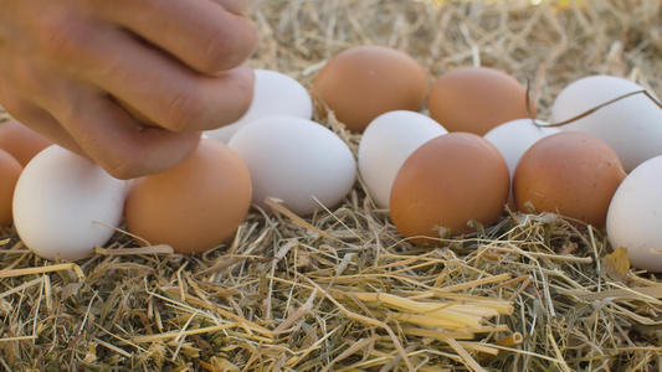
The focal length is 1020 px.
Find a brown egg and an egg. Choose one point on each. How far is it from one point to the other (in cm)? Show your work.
Brown egg: pixel (191, 201), depth ~ 38.5 cm
Egg: pixel (296, 163), depth ~ 42.5 cm
Difference across the image ~ 4.1 cm
Depth difference = 42.5 - 38.5 = 4.0 cm
Straight-line distance = sqrt(difference across the image**2 + depth difference**2) = sqrt(4.1**2 + 4.0**2) = 5.7 cm
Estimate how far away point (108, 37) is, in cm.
27.6
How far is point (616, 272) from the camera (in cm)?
36.0
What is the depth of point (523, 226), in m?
0.373
